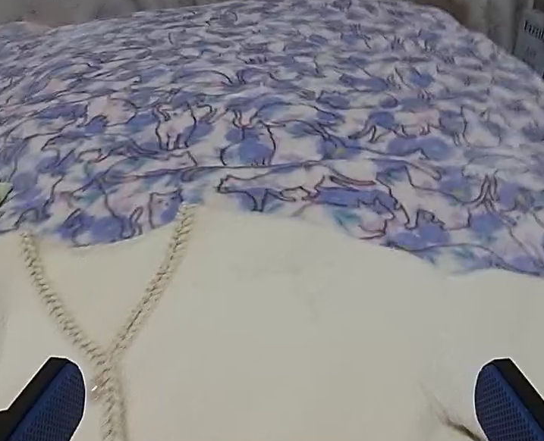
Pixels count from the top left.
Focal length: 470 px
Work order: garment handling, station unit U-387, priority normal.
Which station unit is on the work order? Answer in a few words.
Unit U-387
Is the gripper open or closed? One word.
Open
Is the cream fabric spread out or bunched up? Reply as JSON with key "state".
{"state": "spread out"}
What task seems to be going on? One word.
Folding
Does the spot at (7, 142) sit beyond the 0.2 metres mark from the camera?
yes
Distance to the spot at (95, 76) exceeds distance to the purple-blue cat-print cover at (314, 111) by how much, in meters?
0.119 metres
